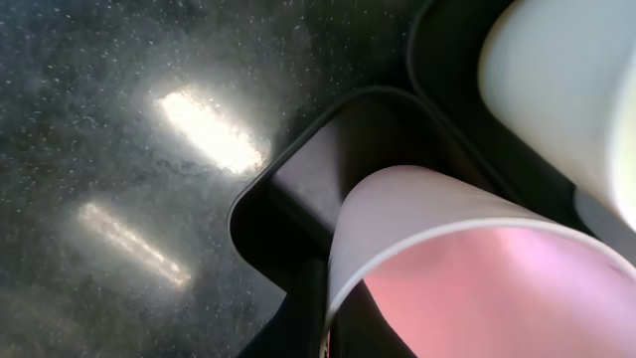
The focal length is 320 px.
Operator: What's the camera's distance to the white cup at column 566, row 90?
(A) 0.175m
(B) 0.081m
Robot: B
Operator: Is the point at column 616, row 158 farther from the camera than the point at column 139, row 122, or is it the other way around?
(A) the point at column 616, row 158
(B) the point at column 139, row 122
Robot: B
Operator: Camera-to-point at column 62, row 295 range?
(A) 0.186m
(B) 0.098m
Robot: A
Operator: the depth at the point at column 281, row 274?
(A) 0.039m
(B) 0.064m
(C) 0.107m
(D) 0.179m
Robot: D
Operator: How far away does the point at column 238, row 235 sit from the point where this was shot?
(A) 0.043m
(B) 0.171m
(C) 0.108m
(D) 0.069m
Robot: B
